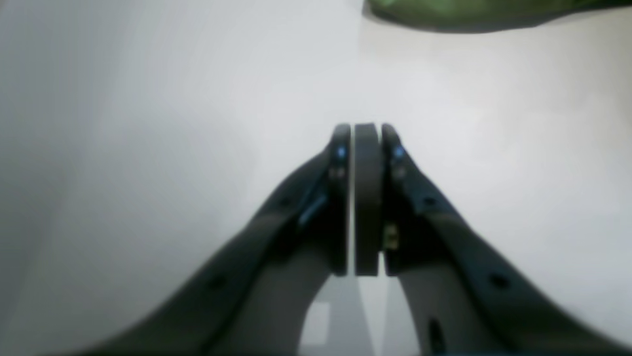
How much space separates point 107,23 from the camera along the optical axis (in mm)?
219

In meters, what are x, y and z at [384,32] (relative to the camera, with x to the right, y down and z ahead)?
(0.035, -0.074, 0.176)

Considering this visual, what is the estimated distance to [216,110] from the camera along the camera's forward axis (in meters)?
0.194

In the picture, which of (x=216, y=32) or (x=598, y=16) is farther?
(x=216, y=32)

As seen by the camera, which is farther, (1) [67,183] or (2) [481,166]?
(1) [67,183]

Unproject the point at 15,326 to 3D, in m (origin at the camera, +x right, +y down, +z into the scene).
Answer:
(-0.156, 0.077, 0.209)

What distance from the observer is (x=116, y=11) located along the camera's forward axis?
0.219 meters

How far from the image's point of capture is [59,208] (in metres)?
0.211

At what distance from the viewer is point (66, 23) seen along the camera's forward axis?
0.227 metres

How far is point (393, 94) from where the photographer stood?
170 millimetres

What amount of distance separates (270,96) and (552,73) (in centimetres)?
13.8

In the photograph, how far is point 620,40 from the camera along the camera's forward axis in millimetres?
144

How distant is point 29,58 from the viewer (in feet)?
0.755

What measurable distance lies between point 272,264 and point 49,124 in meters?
0.211

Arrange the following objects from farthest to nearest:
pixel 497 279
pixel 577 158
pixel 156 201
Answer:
pixel 156 201 → pixel 577 158 → pixel 497 279

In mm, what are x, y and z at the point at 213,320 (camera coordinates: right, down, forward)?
(-15, 21, 56)

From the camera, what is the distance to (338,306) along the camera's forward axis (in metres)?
0.165

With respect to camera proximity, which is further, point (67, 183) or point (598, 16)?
point (67, 183)

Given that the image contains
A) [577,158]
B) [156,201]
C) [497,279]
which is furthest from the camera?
[156,201]

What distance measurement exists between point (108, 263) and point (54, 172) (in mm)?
62

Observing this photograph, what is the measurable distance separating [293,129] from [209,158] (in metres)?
0.046

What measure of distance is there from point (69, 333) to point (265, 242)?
7.21 inches
